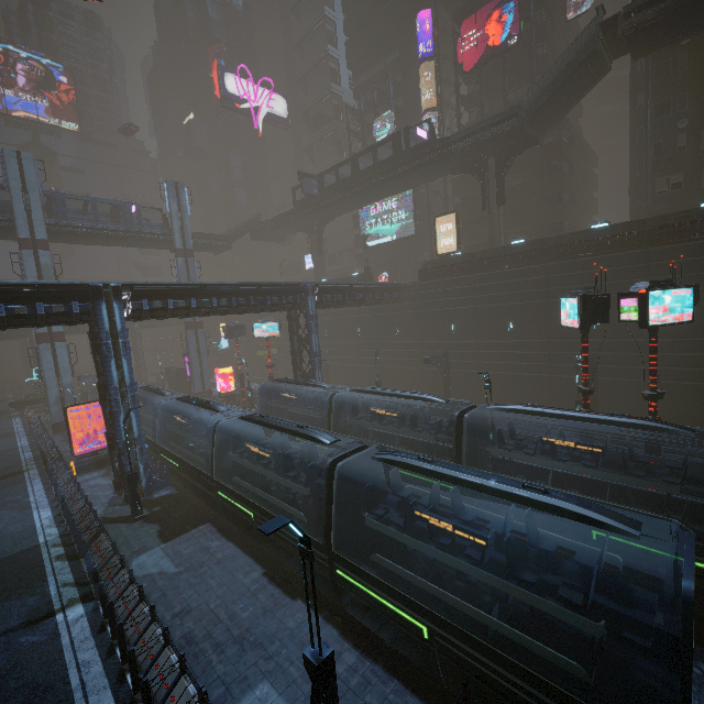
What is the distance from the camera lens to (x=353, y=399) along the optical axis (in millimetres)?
21953

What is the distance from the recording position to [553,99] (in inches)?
1080

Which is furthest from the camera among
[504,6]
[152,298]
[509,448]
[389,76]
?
[389,76]

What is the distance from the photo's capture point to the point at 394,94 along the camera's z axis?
4794cm

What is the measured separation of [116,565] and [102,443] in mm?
21705

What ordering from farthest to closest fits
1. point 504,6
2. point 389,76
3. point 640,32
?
point 389,76 → point 504,6 → point 640,32

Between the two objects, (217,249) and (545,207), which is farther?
(217,249)

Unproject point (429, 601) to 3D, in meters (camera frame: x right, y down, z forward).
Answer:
(2.11, 6.78, 9.58)

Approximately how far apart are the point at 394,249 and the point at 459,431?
39278 mm

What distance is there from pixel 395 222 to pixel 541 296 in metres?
26.7

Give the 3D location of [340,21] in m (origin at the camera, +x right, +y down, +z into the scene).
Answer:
(-2.02, -57.69, 61.44)

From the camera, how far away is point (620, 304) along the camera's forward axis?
47.3 feet

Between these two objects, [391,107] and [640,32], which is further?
[391,107]

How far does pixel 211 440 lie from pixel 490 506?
1284 centimetres

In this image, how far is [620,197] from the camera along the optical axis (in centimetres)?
6800

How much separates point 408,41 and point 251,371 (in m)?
54.2

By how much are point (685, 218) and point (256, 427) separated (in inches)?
1142

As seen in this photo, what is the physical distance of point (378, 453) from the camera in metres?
10.7

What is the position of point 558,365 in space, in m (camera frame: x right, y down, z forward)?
(16.32, 1.09, 27.86)

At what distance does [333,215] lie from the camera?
48.5 metres

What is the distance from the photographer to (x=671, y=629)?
741cm

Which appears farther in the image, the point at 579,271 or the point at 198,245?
the point at 198,245

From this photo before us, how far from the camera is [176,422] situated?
21828 mm
